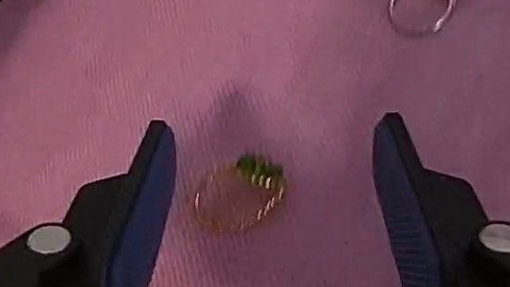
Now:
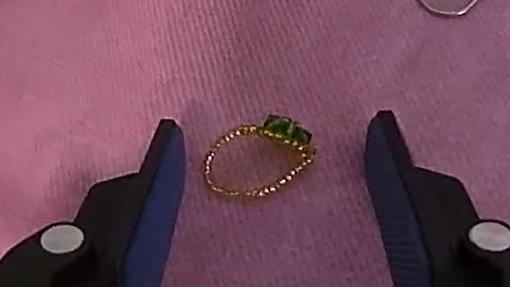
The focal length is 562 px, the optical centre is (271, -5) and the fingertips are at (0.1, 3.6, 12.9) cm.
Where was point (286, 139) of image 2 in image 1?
[259, 178]
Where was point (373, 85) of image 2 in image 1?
[347, 115]
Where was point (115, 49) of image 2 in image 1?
[125, 102]
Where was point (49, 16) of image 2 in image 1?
[69, 79]
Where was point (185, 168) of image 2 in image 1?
[175, 183]
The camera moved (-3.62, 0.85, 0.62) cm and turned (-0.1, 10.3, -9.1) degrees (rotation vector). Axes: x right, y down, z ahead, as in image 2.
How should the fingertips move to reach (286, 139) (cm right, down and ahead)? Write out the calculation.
In image 1: (259, 178)
Lens distortion: small
Without the rotation = (259, 178) rotated by (0.1, -10.3, 9.1) degrees = (127, 169)
Parallax in x = 127 - 286 = -159 px
Pixels from centre = 127 - 271 = -144 px
Depth = (focal length × move right - pixels from centre × move ahead) / parallax = (562 × (-3.62) - (-144) × 0.62) / (-159) = (-2034.44 - (-89.28)) / (-159) = -1945.16 / (-159) = 12.2 cm
Right of the camera = (x - centre x) × depth / focal length = (286 - 271) × 12.2 / 562 = 0.3 cm
Down from the camera = (y - centre y) × depth / focal length = (139 - (-5)) × 12.2 / 562 = 3.1 cm
Offset = (right, down, depth) - fingertips = (0.3, 3.1, 12.2) - (0.1, 3.6, 12.9) = (0.2, -0.5, -0.7) cm
Between the fingers? yes
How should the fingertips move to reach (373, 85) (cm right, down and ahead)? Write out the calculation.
In image 1: (347, 115)
Lens distortion: small
Without the rotation = (347, 115) rotated by (0.1, -10.3, 9.1) degrees = (226, 116)
Parallax in x = 226 - 373 = -147 px
Pixels from centre = 226 - 271 = -45 px
Depth = (focal length × move right - pixels from centre × move ahead) / parallax = (562 × (-3.62) - (-45) × 0.62) / (-147) = (-2034.44 - (-27.9)) / (-147) = -2006.54 / (-147) = 13.6 cm
Right of the camera = (x - centre x) × depth / focal length = (373 - 271) × 13.6 / 562 = 2.5 cm
Down from the camera = (y - centre y) × depth / focal length = (85 - (-5)) × 13.6 / 562 = 2.2 cm
Offset = (right, down, depth) - fingertips = (2.5, 2.2, 13.6) - (0.1, 3.6, 12.9) = (2.4, -1.4, 0.7) cm
Between the fingers? maybe
